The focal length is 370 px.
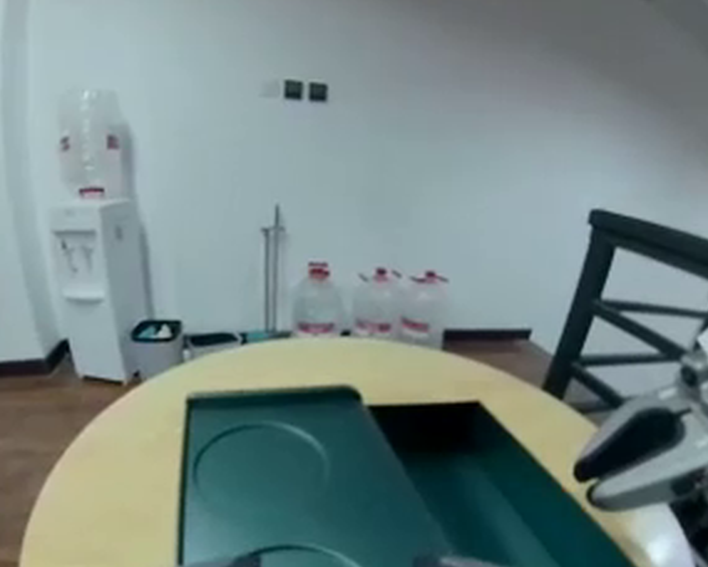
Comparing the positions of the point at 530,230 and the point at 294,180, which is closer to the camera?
the point at 294,180

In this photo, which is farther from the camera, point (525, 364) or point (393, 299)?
point (525, 364)

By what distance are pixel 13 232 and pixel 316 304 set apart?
4.548ft

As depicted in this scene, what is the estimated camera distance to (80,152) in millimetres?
1252

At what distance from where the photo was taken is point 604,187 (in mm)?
2273

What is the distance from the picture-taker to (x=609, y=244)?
0.789 meters

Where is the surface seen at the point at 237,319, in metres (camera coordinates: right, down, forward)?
(-0.599, 0.170, 1.864)

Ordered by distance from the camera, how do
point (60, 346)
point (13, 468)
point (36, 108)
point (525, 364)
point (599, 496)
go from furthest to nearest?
point (525, 364) → point (60, 346) → point (36, 108) → point (13, 468) → point (599, 496)

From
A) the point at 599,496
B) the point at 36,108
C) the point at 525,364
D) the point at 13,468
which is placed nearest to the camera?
the point at 599,496

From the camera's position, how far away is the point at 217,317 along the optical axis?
182.8cm

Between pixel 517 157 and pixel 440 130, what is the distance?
0.492m

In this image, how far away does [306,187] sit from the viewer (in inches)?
70.72

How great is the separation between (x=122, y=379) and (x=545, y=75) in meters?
2.653

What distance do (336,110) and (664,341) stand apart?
157.0 cm

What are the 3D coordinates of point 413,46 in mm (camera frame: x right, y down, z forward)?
(291, -1144, 1742)

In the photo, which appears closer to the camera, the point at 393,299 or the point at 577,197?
the point at 393,299

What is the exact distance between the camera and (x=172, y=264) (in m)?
1.697

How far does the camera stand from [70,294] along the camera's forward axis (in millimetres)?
1345

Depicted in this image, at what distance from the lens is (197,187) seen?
1.650m

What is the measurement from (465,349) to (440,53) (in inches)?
62.16

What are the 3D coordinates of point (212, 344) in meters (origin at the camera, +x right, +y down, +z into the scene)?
(-0.624, 0.251, 1.559)

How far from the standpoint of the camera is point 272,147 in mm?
1702

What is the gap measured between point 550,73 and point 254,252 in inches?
74.01
